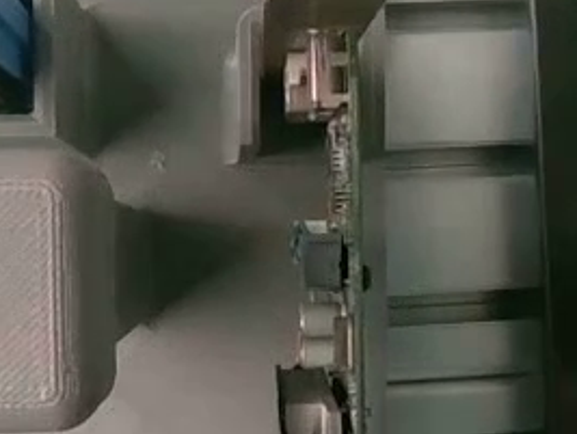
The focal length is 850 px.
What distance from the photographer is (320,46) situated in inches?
5.84

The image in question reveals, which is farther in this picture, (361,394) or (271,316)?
(271,316)

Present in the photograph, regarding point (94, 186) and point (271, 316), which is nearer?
point (94, 186)

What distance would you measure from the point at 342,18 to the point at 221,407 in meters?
0.123

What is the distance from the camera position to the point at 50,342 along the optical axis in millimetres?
84

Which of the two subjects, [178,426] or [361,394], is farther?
[178,426]

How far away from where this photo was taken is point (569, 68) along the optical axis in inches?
8.61

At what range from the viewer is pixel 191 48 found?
226 millimetres

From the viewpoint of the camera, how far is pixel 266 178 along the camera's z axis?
0.227m

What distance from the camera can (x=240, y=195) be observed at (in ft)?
0.741

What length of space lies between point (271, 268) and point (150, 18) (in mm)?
73

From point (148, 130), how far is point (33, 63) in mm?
44

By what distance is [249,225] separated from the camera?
0.226 metres

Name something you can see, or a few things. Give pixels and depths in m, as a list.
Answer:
- gpu (336, 391): 0.154 m

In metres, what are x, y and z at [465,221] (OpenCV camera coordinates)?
(0.048, 0.001, 0.235)

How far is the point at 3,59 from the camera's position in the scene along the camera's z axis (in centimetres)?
17.1

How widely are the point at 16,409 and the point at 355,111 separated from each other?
0.084 m

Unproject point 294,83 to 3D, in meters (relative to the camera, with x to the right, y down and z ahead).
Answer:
(0.001, -0.026, 0.169)
